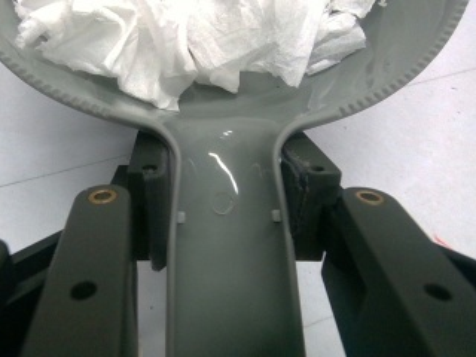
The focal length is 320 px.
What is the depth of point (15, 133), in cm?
14.9
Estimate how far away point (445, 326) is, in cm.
4.5
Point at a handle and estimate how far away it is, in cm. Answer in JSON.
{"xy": [226, 223], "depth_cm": 8.4}
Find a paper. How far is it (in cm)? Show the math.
Location: (179, 37)
Edges: (40, 55), (350, 55)
Apparent size = 350 − 40 = 310 px
Real size ≈ 10.0 cm
Depth = focal length × real size / apparent size = 320 × 10.0 / 310 = 10.3 cm
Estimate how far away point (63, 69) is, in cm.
9.6
